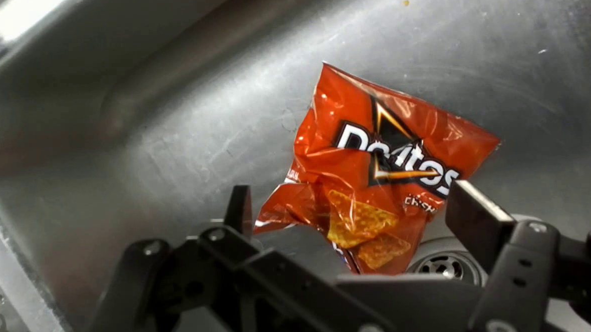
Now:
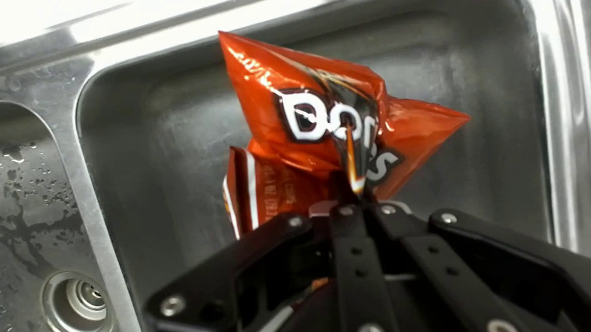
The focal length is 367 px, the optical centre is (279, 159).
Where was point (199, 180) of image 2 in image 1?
[209, 215]
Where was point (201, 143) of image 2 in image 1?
[197, 163]
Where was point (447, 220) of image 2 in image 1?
on the gripper
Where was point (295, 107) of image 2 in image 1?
moved
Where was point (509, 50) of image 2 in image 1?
out of view
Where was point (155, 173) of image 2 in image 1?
[143, 223]
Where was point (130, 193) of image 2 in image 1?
[102, 265]
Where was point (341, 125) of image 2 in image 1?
moved
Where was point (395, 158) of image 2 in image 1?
moved
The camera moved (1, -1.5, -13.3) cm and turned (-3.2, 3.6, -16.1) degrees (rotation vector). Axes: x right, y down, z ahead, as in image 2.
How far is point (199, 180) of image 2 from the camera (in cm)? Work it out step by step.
Match in image 1: (209, 215)
Lens distortion: small
Without the rotation = (209, 215) rotated by (3.2, -3.6, 16.1) degrees = (175, 170)
Disparity in x = 175 - 199 = -24 px
Pixels from centre = 175 - 279 = -104 px
Depth = (focal length * move right - pixels from centre * move ahead) / disparity = (367 * 1 - (-104) * (-13.3)) / (-24) = (367 - 1383.2) / (-24) = -1016.2 / (-24) = 42.3 cm
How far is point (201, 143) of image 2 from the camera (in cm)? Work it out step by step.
Match in image 1: (197, 163)
Lens distortion: small
Without the rotation = (197, 163) rotated by (3.2, -3.6, 16.1) degrees = (178, 116)
Disparity in y = 116 - 143 = -27 px
Pixels from centre = 116 - 159 = -43 px
Depth = (focal length * move down - pixels from centre * move ahead) / disparity = (367 * (-1.5) - (-43) * (-13.3)) / (-27) = (-550.5 - 571.9) / (-27) = -1122.4 / (-27) = 41.6 cm
